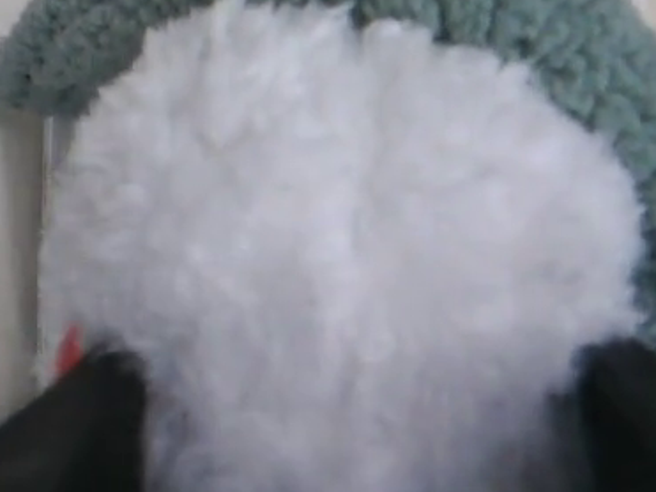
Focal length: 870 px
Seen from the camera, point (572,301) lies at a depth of 4.1 inches.
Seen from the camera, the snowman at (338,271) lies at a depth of 3.9 inches.
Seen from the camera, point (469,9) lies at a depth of 4.2 inches.
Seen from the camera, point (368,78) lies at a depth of 4.2 inches.
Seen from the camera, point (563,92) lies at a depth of 4.3 inches.
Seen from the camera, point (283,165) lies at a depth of 4.0 inches.
